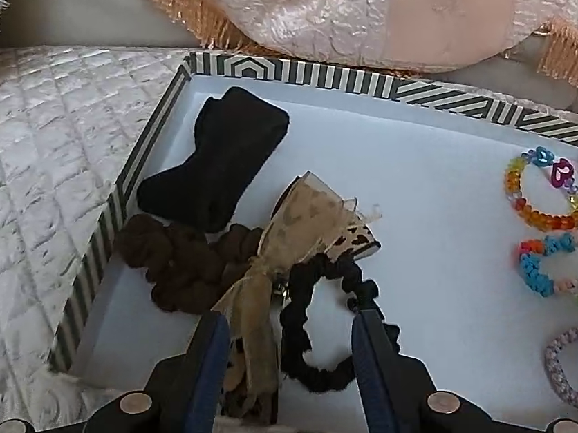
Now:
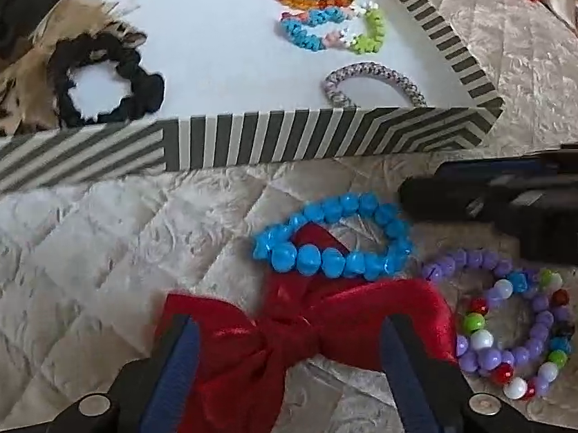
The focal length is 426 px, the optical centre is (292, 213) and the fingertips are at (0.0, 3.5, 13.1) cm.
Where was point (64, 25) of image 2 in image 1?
[296, 232]
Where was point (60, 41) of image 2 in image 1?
[294, 264]
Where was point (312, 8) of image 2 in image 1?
[546, 230]
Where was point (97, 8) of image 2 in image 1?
[334, 206]
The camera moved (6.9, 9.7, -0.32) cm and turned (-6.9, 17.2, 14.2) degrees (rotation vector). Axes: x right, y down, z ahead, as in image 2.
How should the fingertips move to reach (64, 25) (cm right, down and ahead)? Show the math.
Match in image 1: (296, 232)
Lens distortion: too large to triangulate
Estimated depth ≈ 19.2 cm
Right of the camera ≈ -12.5 cm
Down from the camera ≈ -10.3 cm
Offset = (right, down, depth) − fingertips = (-12.5, -10.3, 19.2) − (0.0, 3.5, 13.1) = (-12.5, -13.8, 6.1) cm
Between the fingers? no
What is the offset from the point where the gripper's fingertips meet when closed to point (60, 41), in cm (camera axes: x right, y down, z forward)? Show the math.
Match in image 1: (294, 264)
Lens distortion: too large to triangulate
Estimated depth ≈ 18.4 cm
Right of the camera ≈ -12.0 cm
Down from the camera ≈ -9.0 cm
Offset = (right, down, depth) − fingertips = (-12.0, -9.0, 18.4) − (0.0, 3.5, 13.1) = (-12.0, -12.5, 5.3) cm
Between the fingers? no
